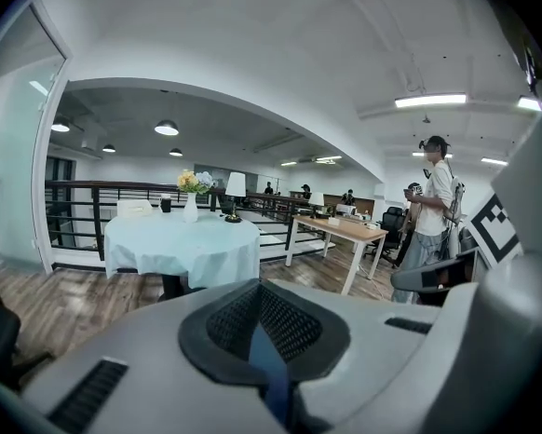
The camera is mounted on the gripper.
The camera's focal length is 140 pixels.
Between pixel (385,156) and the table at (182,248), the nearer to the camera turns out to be the table at (182,248).
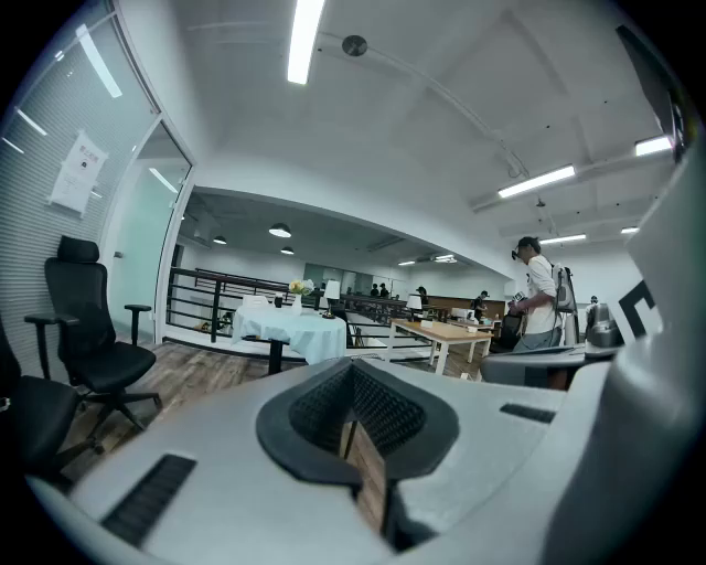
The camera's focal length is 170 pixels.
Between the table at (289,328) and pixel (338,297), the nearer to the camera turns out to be the table at (289,328).
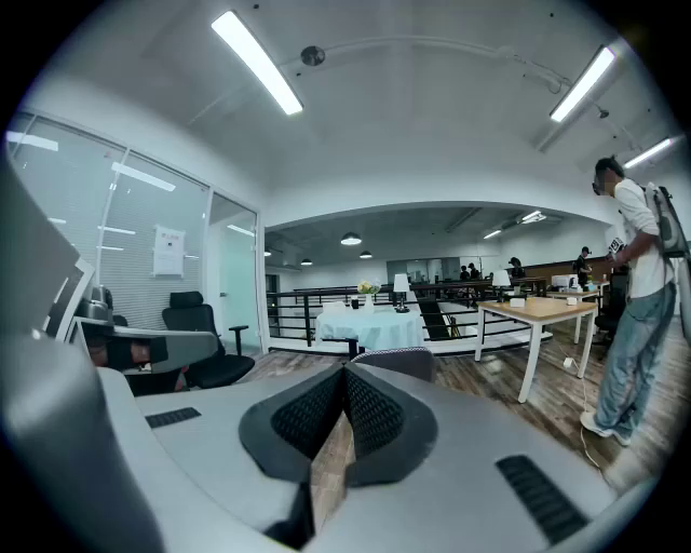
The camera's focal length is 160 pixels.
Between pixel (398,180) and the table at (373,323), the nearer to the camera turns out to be the table at (373,323).
